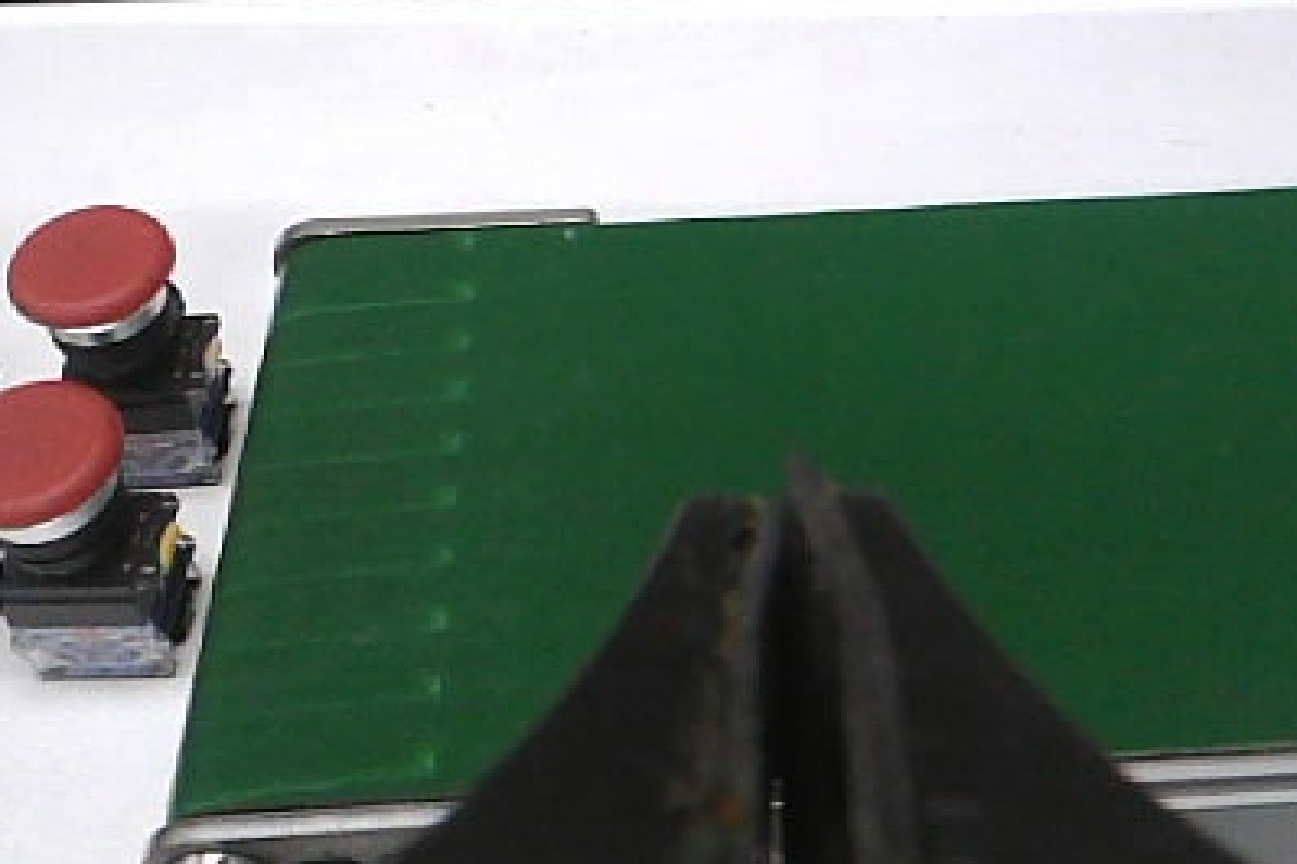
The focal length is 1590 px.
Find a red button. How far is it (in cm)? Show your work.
Position in the image: (92, 268)
Edge pixels: (11, 267), (171, 267)
Apparent size = 171 − 11 = 160 px
Physical size ≈ 3.7 cm
Depth = focal length × physical size ÷ apparent size = 1590 × 3.7 ÷ 160 = 36.8 cm
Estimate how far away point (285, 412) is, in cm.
35.8
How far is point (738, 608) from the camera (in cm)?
9.5
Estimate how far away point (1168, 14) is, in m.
0.566
